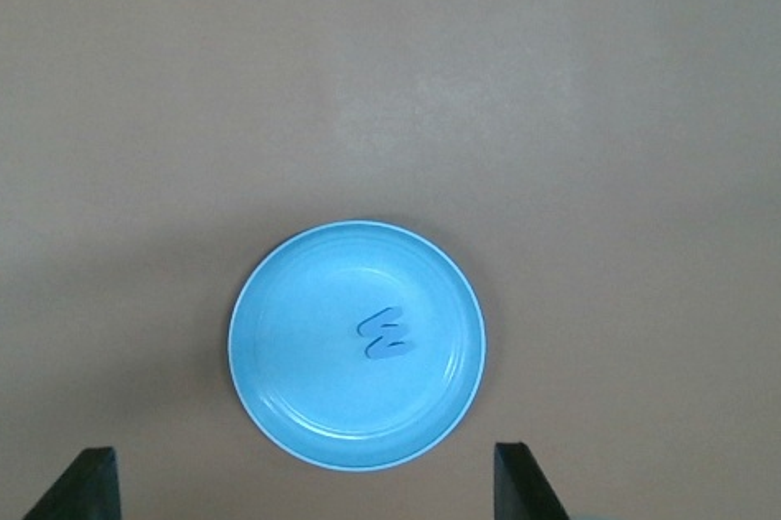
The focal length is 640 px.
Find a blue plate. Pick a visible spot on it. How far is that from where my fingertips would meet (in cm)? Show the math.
Where the fingertips would meet: at (307, 453), depth ≈ 16.4 cm
Blue plate: at (358, 329), depth ≈ 50.5 cm
Forward = object depth - fingertip depth = 50.5 - 16.4 = 34.1 cm
Right of the fingertips ≈ 1.8 cm
Down from the fingertips ≈ 2.6 cm
Straight-line distance = √(forward² + right² + down²) = √(34.1² + 1.8² + 2.6²) = 34.2 cm
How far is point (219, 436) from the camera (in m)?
0.52
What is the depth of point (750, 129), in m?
0.51
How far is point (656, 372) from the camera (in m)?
0.52
